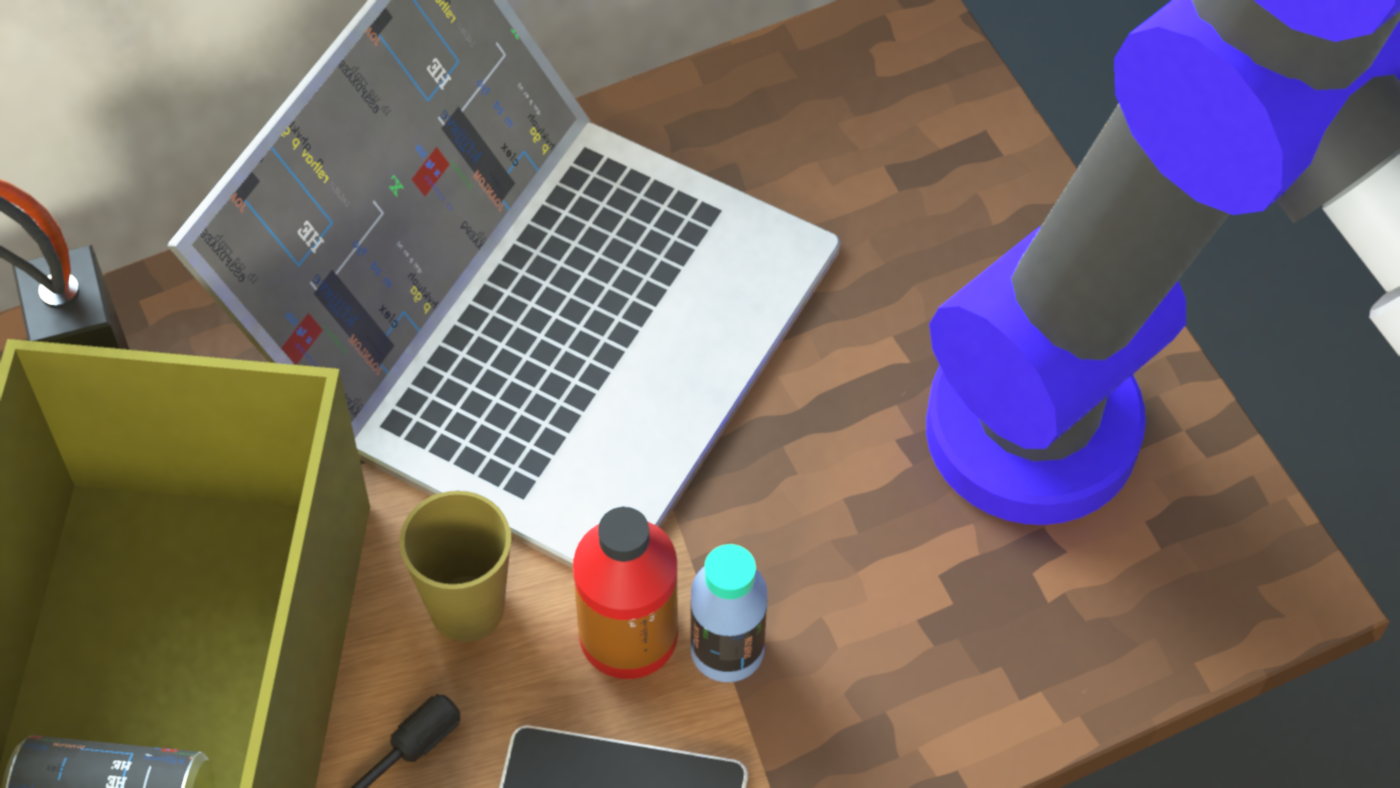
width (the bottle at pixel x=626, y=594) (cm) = 6
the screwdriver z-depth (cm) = 151
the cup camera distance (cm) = 157
